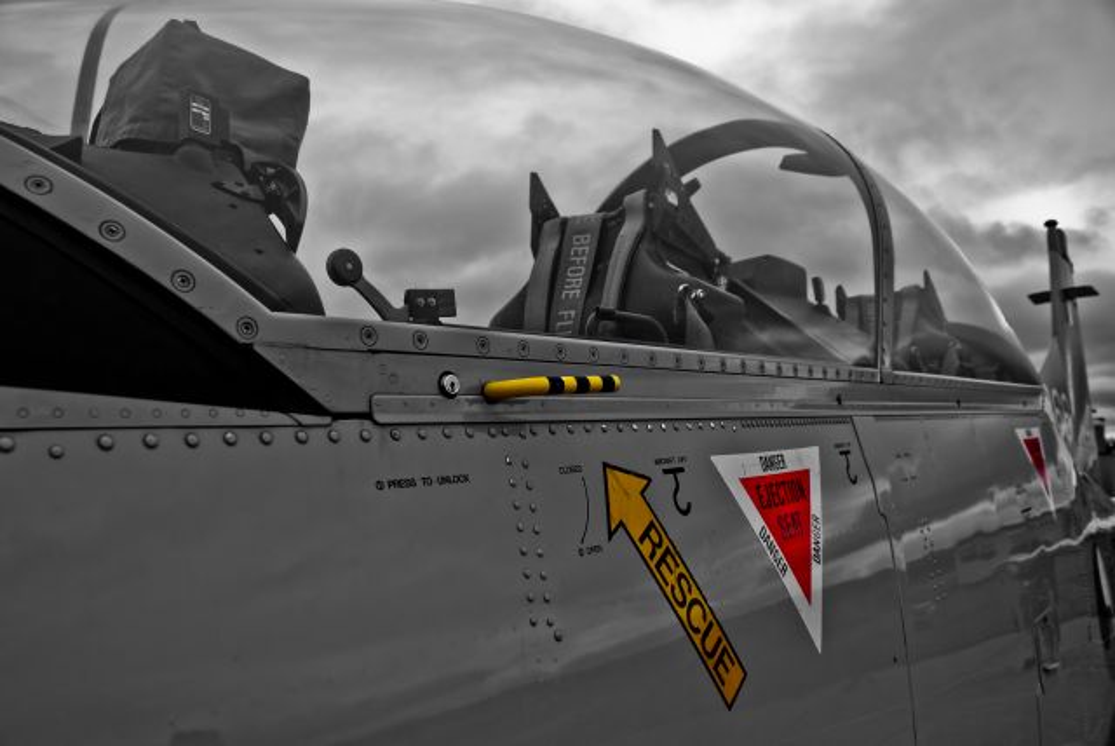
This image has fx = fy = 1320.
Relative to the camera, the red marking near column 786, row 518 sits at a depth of 1.5 metres.
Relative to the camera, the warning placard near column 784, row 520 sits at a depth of 1.5 metres.
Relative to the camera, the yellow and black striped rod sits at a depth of 1.3 metres.
